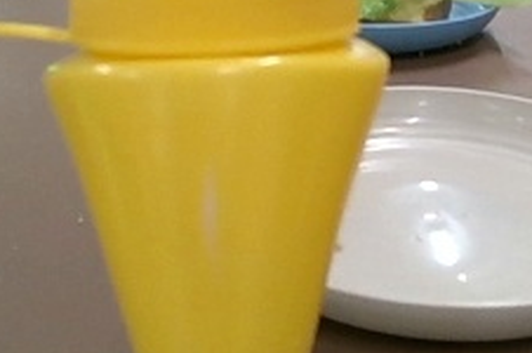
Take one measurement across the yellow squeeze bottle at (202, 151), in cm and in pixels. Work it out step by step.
Actual span ≈ 3.7 cm
Opposite edges: (59, 117), (348, 186)
Span in pixels = √((348 − 59)² + (186 − 117)²) = 297 px
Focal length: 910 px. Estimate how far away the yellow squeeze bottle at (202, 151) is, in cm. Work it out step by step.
Depth = focal length × actual span / span in pixels = 910 × 3.7 / 297 = 11.3 cm
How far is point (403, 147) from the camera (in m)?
0.434
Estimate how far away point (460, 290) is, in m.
0.316
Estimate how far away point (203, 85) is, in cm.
10.5
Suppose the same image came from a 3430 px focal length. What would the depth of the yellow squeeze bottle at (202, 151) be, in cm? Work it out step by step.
Depth = focal length × actual span / span in pixels = 3430 × 3.7 / 297 = 42.7 cm
